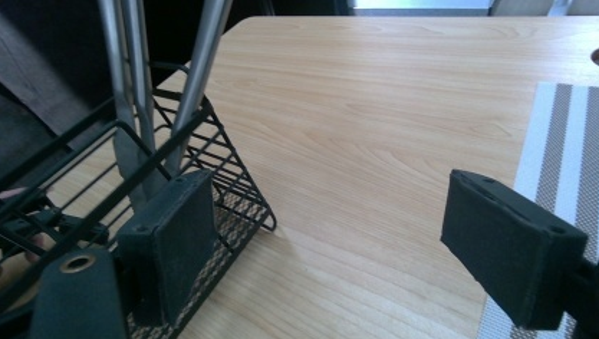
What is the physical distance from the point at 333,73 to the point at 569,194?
10.59 inches

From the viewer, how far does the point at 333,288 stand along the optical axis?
0.698 feet

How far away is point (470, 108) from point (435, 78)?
0.062 meters

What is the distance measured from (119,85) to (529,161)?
295 mm

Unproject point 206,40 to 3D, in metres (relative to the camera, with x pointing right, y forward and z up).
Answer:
(-0.043, 0.144, 0.060)

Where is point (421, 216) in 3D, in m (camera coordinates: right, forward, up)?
(0.091, 0.233, -0.035)

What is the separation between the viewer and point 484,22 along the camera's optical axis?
391mm

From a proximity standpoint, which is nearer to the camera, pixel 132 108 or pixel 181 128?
pixel 181 128

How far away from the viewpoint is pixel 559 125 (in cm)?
25.7

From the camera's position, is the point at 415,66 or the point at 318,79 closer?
the point at 415,66

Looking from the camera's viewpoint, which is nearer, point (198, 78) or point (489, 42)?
point (198, 78)

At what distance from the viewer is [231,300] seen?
0.225 meters

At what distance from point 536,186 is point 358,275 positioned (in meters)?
0.147

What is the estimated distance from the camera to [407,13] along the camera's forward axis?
67.27 inches

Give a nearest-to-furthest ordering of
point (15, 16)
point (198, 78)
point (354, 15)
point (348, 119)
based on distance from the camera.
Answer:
point (198, 78)
point (348, 119)
point (15, 16)
point (354, 15)

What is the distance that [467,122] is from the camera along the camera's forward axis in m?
0.284

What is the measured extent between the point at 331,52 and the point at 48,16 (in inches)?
38.32

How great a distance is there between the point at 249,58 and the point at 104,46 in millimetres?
857

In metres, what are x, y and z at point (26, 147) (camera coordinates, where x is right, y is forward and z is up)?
(-0.848, 0.967, 0.069)

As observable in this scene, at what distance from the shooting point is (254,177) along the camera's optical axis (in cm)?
30.5

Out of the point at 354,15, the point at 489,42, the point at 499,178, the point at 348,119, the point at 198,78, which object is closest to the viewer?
the point at 198,78

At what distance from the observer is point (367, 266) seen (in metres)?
0.217

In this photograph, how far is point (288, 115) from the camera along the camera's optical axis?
359 millimetres
